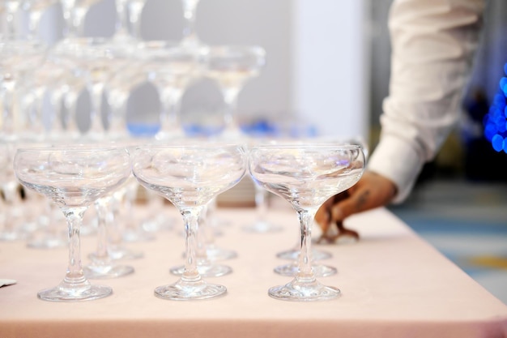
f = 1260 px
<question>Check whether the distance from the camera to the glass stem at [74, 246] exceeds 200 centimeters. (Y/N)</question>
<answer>N.</answer>
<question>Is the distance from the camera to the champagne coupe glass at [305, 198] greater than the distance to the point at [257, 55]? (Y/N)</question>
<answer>N.</answer>
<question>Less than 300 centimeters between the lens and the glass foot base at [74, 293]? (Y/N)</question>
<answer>Y.</answer>
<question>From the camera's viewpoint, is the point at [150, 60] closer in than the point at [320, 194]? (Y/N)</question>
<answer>N.</answer>
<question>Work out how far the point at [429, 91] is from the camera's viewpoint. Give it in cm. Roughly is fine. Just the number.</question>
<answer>155</answer>
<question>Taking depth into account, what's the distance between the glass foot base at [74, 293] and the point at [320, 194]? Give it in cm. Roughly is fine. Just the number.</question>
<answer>22</answer>
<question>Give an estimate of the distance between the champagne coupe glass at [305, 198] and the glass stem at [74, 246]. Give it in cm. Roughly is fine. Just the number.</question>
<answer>20</answer>
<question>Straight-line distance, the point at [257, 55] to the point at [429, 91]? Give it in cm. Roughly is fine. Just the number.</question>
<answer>22</answer>
